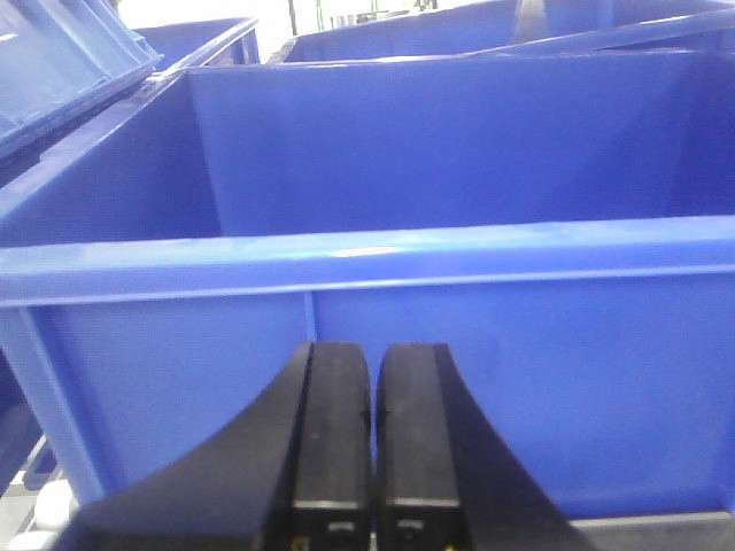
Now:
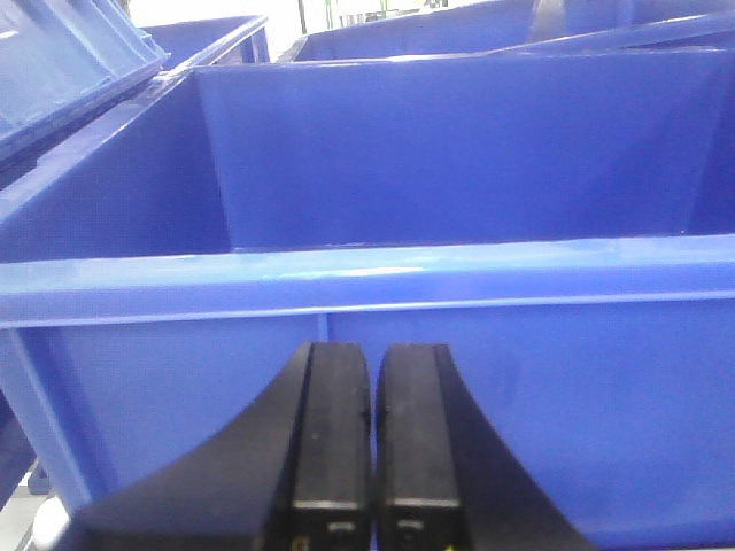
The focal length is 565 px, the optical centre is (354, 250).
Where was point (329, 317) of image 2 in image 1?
[319, 298]
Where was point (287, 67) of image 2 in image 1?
[277, 68]
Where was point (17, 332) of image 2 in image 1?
[28, 311]
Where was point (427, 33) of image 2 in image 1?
[414, 35]
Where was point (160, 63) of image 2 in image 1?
[153, 65]
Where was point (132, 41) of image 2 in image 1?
[126, 43]
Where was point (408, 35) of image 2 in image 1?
[395, 36]
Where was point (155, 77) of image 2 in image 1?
[149, 78]
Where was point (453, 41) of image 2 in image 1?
[439, 43]
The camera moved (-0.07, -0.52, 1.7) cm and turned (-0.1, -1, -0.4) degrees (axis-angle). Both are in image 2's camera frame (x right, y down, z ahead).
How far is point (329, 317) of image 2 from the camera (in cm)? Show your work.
Match in image 1: (319, 298)
Lens distortion: small
Without the rotation = (319, 298) rotated by (0.1, 1, 0.4) degrees = (329, 297)
Shift in y = 297 - 317 = -20 px
Pixels from centre = 297 - 250 = 47 px
Depth = (focal length * move down - pixels from centre * move ahead) / shift = (565 * (-0.52) - 47 * 1.7) / (-20) = (-293.8 - 79.9) / (-20) = -373.7 / (-20) = 18.7 cm
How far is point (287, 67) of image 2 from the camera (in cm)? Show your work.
Match in image 1: (277, 68)
Lens distortion: small
Without the rotation = (277, 68) rotated by (0.1, 1, 0.4) degrees = (288, 67)
Shift in x = 288 - 287 = 1 px, too small to triangulate
Depth: about 48.6 cm
